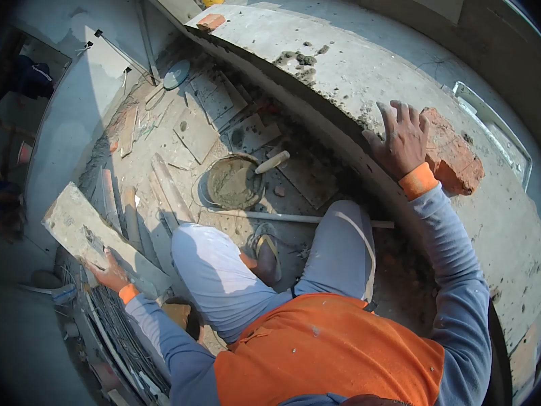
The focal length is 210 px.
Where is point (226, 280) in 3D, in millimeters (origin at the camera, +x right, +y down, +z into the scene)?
(-99, 176, 443)

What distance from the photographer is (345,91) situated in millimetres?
436

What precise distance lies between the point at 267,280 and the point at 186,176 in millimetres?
725

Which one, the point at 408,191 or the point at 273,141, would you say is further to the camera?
the point at 273,141

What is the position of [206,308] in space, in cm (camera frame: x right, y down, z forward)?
(-15.2, 24.9, 42.9)

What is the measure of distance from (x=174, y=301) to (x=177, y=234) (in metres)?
0.468

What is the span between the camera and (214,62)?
1.146 metres

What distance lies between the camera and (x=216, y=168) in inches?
33.56

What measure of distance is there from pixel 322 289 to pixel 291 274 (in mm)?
348

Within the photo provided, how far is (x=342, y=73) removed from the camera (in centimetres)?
44.5

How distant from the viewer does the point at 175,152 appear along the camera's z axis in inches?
45.39

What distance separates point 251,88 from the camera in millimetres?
1058

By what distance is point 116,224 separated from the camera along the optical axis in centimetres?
107.4

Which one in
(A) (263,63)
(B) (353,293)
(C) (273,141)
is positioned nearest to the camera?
(B) (353,293)

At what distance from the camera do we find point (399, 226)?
25.88 inches

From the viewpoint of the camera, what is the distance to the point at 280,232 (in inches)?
33.77

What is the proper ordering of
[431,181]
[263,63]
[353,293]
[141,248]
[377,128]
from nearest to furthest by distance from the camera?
1. [431,181]
2. [377,128]
3. [353,293]
4. [263,63]
5. [141,248]

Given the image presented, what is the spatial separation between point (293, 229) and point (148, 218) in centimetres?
82.6

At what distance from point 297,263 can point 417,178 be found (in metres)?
0.645

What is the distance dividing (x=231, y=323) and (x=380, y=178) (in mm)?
635

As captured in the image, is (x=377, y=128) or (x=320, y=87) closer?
(x=377, y=128)

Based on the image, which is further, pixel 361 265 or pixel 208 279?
pixel 361 265

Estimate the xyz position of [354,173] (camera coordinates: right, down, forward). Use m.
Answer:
(0.323, -0.114, 0.756)
